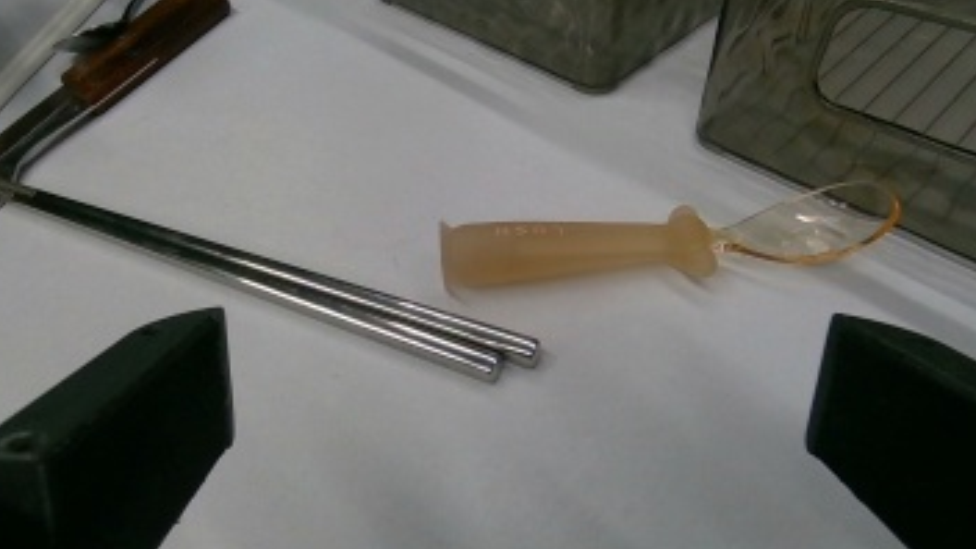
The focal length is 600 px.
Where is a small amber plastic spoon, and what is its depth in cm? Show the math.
Position in the image: (813, 228)
Edges: (442, 264), (897, 216)
Size in the image = √((897 - 442)² + (264 - 216)²) = 458 px
True size ≈ 13.6 cm
Depth = focal length × true size / size in the image = 600 × 13.6 / 458 = 17.8 cm
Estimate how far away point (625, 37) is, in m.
0.23
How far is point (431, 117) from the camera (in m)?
0.24
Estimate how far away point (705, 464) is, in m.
0.14
